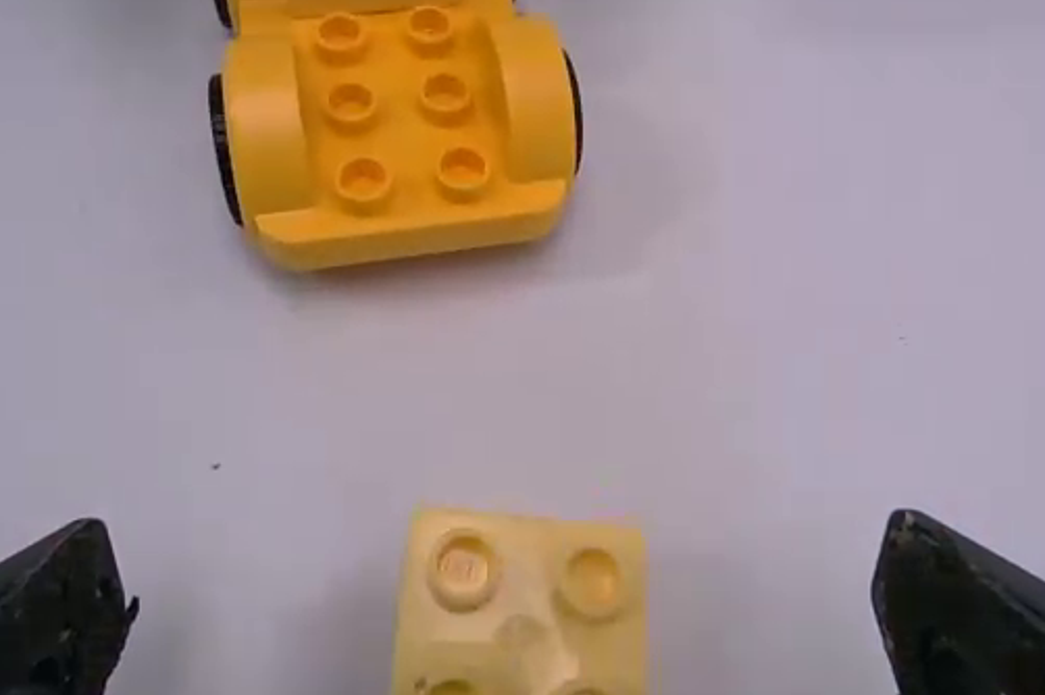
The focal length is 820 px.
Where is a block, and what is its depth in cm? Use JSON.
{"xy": [521, 633], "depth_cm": 9.9}
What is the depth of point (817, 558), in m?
0.130
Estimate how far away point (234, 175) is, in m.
0.129
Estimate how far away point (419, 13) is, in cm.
14.7
